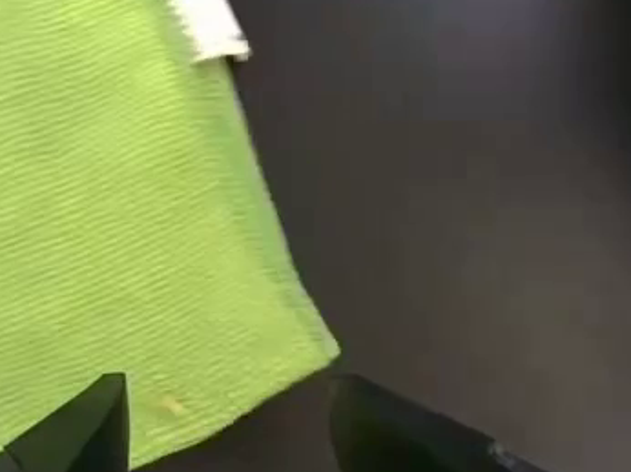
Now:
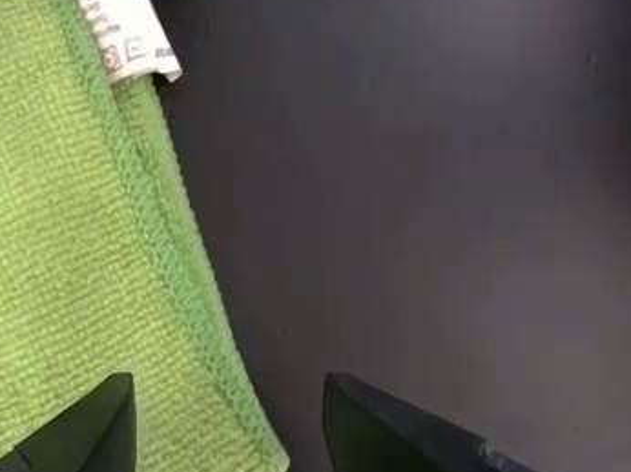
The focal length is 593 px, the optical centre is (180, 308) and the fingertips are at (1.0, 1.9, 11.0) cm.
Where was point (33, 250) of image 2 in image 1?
[142, 193]
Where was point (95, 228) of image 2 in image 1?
[187, 176]
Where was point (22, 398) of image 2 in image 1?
[138, 304]
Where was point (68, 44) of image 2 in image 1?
[162, 34]
